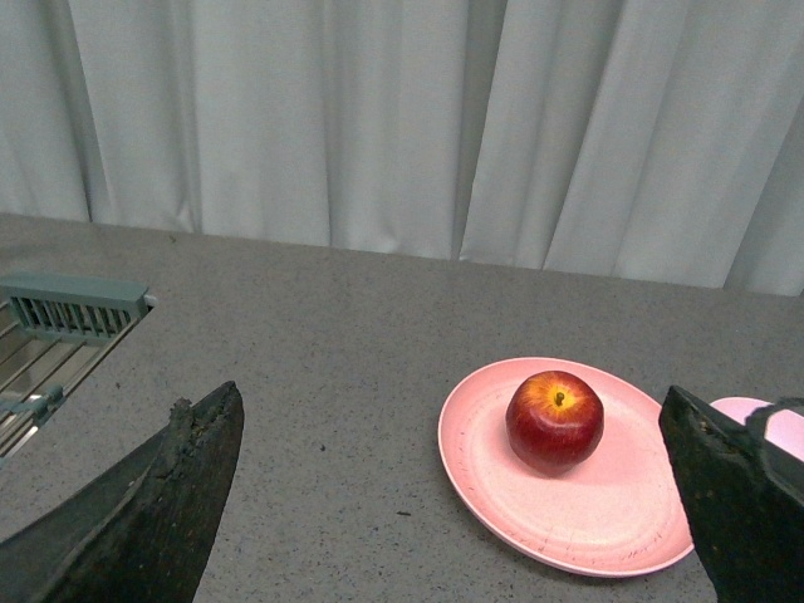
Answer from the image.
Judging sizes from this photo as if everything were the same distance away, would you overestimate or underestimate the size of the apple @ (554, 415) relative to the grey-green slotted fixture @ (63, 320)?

overestimate

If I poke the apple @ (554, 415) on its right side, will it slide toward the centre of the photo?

yes

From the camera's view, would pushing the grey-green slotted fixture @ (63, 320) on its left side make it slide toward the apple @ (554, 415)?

yes

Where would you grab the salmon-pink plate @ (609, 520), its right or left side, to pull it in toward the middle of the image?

left

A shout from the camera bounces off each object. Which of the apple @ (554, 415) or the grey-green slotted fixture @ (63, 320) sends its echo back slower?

the grey-green slotted fixture

